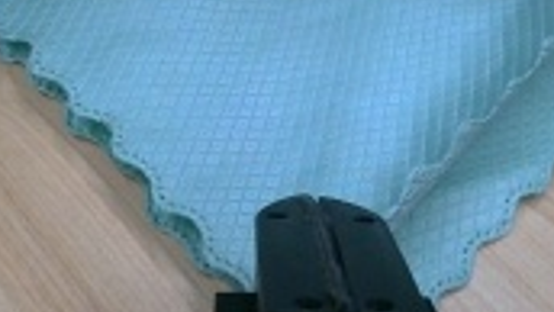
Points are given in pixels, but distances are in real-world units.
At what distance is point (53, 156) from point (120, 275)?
0.031 m

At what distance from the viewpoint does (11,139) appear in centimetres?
14.1

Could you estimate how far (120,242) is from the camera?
5.05 inches

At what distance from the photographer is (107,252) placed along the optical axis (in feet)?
0.418

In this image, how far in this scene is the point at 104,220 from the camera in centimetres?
13.1

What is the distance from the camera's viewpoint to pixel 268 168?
0.391 ft

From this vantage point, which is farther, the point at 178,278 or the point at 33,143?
the point at 33,143

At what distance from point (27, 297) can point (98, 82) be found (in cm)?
4.3

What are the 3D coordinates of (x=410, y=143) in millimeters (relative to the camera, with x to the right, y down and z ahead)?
(24, -2, 127)

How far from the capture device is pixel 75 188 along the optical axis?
13.5cm

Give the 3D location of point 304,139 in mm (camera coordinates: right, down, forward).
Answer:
(5, -3, 125)

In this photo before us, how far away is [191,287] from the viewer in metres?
0.120

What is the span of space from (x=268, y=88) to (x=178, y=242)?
3.5 centimetres

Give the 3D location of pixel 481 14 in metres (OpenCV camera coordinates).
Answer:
(0.047, -0.032, 0.168)

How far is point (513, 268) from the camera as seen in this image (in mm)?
132

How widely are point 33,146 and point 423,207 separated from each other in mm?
77

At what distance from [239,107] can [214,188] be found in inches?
0.74

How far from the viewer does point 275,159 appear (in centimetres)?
12.1

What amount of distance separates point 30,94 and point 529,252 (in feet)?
0.346
